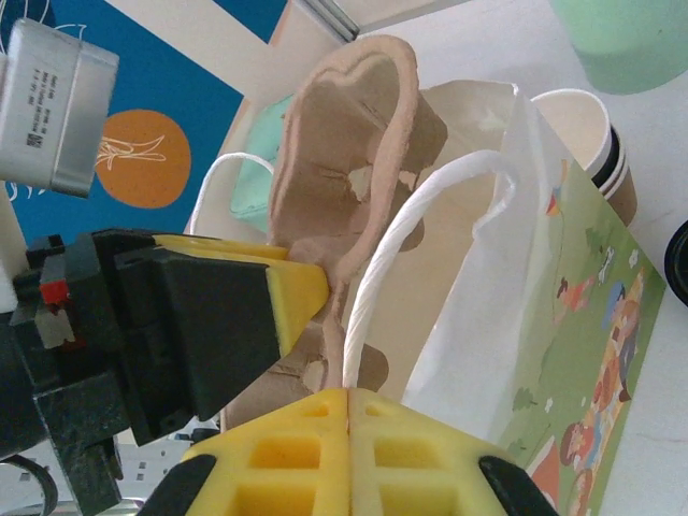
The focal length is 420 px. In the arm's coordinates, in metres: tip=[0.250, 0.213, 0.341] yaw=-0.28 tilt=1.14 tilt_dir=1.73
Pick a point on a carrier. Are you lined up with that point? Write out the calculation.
Carrier: pixel (355, 129)
Spot straight below the gripper: (653, 466)
Error right in the picture: about -0.038 m
Error up in the picture: about 0.148 m
Picture right, in the arm's axes = (cos(yaw), sin(yaw)) = (cos(-0.28), sin(-0.28)) = (0.961, -0.276)
Picture up, in the arm's axes = (-sin(yaw), cos(yaw)) = (0.276, 0.961)
Move = error right * picture right + error up * picture up = -0.038 * (0.961, -0.276) + 0.148 * (0.276, 0.961) = (0.004, 0.153) m
New position = tip + move = (0.250, 0.213) + (0.004, 0.153) = (0.254, 0.366) m
Distance to move = sqrt(0.004^2 + 0.153^2) = 0.153 m
Lined up (within 0.02 m)? 0.153 >= 0.02, so no
